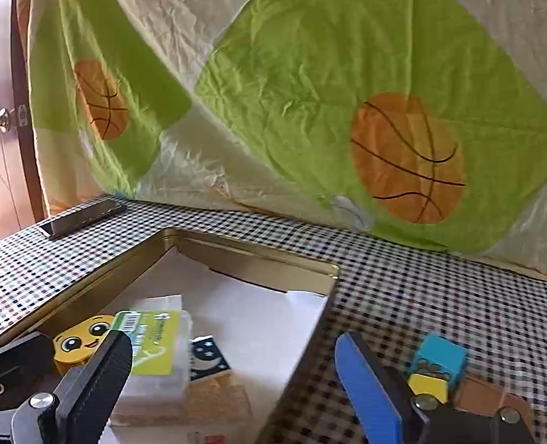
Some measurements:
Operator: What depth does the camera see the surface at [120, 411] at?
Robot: approx. 13.3 centimeters
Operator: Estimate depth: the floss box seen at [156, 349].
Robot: approx. 15.6 centimeters
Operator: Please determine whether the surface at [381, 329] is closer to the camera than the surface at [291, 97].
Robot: yep
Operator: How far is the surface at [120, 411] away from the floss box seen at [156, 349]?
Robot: approx. 4.1 centimeters
